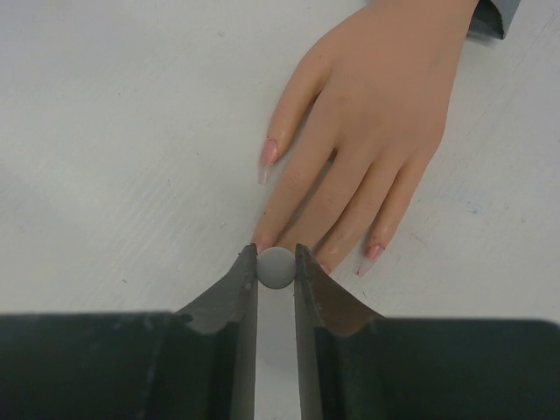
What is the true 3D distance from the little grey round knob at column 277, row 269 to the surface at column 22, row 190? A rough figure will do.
16 centimeters
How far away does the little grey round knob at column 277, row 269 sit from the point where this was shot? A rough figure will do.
12 centimeters
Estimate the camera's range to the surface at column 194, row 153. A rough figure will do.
20 centimeters
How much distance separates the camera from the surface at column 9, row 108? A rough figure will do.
20 centimeters
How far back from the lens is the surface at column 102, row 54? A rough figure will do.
21 centimeters
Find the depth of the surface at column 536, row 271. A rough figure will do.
19 centimeters
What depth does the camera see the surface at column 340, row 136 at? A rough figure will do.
17 centimeters
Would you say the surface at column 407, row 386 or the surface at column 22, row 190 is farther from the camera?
the surface at column 22, row 190
